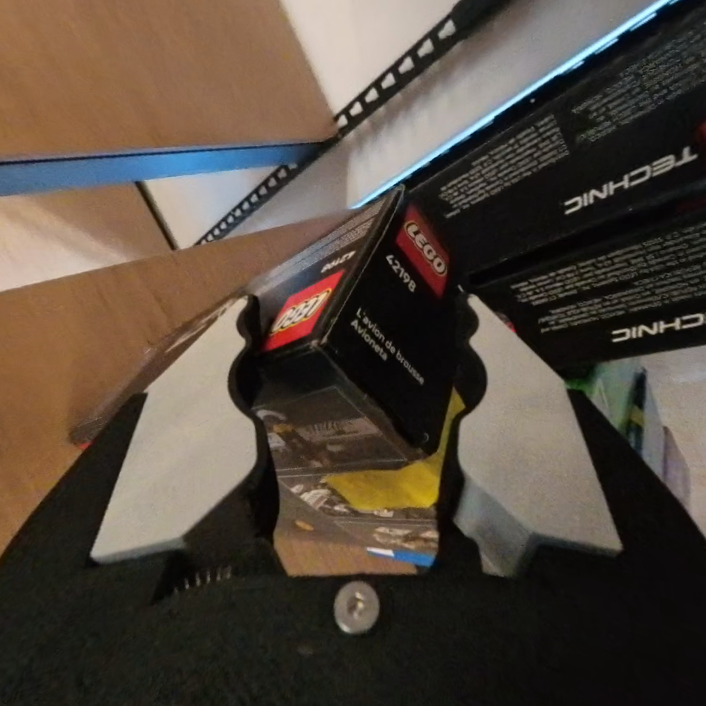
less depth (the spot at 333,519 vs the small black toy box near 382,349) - The small black toy box near 382,349
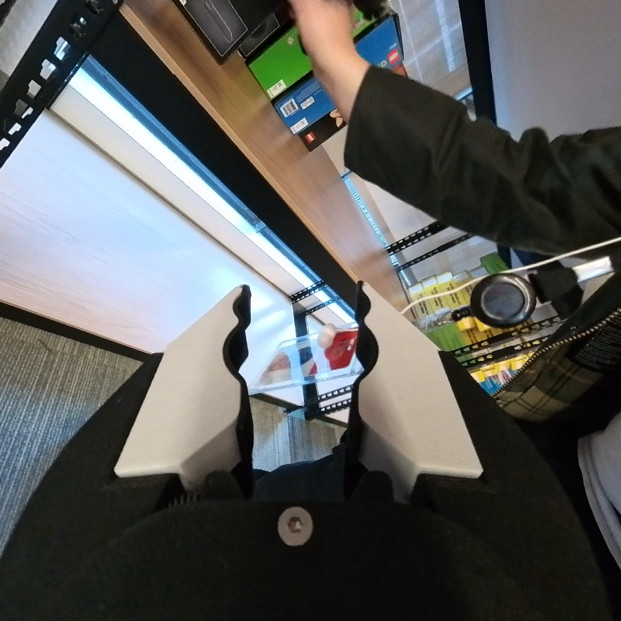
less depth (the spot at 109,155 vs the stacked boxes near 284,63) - The stacked boxes near 284,63
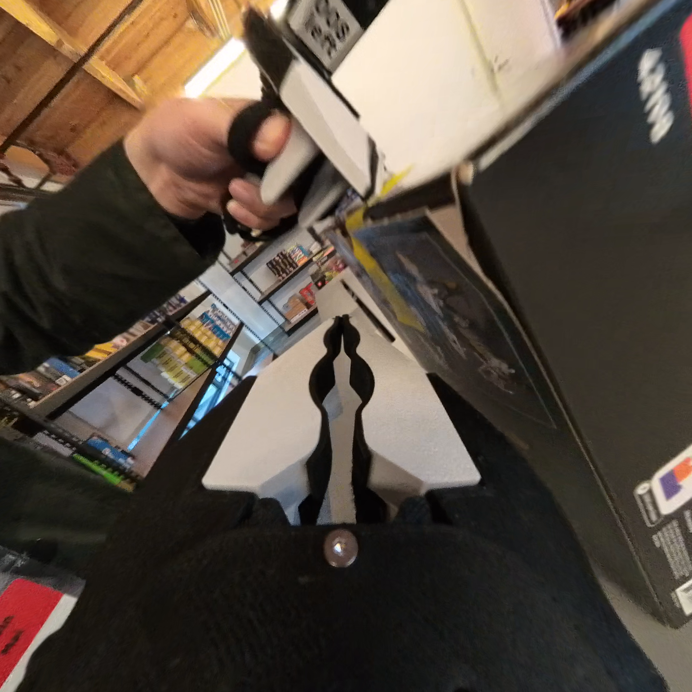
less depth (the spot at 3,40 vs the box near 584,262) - The box near 584,262
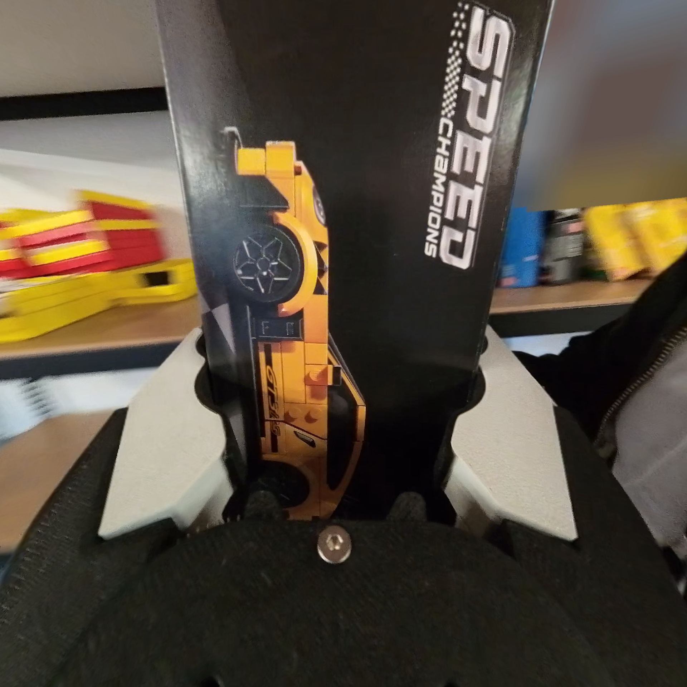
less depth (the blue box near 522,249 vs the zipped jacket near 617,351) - The zipped jacket
